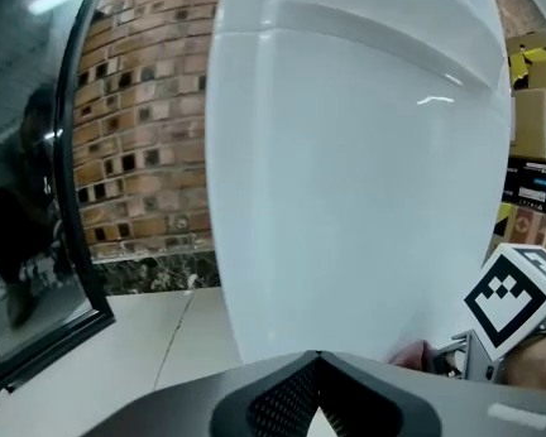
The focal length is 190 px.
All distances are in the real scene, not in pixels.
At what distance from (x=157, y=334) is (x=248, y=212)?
43.9cm

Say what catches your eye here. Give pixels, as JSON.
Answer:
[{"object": "brick wall", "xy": [151, 125]}]

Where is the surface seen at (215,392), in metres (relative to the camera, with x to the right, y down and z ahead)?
(-0.025, 0.061, 0.052)

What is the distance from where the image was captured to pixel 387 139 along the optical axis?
109 mm

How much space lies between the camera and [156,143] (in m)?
0.481

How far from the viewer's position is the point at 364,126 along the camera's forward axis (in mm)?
106

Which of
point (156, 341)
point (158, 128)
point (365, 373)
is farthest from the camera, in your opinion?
point (158, 128)

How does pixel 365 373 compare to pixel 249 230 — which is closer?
pixel 365 373

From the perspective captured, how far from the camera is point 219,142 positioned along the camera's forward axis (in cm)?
10.6

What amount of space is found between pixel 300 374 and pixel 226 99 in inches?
5.74

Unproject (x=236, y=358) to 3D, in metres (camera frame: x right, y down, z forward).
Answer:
(-0.077, 0.248, 0.293)

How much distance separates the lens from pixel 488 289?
72 millimetres

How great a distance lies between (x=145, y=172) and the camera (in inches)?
19.42

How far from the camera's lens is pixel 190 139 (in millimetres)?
486

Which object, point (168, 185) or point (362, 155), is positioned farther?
point (168, 185)

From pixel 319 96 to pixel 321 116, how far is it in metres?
0.012

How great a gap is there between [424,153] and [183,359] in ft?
1.513

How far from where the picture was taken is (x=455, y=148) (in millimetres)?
111
